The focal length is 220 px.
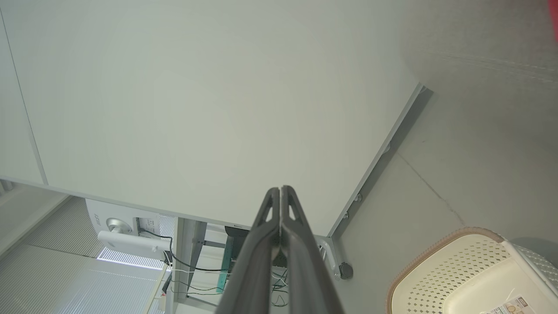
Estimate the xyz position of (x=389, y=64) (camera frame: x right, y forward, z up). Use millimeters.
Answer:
(325, 622, 327)

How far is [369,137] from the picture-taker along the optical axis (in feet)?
2.440

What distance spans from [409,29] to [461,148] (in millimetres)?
403

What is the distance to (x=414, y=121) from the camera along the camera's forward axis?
74.3 cm

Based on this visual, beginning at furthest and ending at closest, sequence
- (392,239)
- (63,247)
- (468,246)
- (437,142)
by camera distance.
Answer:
(63,247) → (392,239) → (437,142) → (468,246)

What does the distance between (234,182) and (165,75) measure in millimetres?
410

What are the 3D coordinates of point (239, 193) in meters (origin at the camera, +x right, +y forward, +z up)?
(-0.161, 0.848, -0.073)

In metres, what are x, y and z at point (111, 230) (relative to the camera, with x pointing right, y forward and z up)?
(-0.980, 1.213, -0.323)

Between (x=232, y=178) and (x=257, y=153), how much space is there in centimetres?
14.5

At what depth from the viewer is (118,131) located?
68.2cm

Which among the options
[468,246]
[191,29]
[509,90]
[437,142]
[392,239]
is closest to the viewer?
[509,90]

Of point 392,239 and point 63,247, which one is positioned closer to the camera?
point 392,239

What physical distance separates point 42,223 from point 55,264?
0.500 meters

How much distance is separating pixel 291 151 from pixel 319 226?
0.411 meters

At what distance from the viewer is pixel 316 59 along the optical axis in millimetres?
608

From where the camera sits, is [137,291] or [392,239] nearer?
[392,239]

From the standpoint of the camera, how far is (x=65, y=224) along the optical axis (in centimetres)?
221.3

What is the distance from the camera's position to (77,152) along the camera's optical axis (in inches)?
28.04

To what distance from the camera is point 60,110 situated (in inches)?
24.84

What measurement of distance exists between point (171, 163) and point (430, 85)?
0.766 meters

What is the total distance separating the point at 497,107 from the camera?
0.712ft

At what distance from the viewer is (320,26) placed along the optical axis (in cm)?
56.5

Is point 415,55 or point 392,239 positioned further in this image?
point 392,239
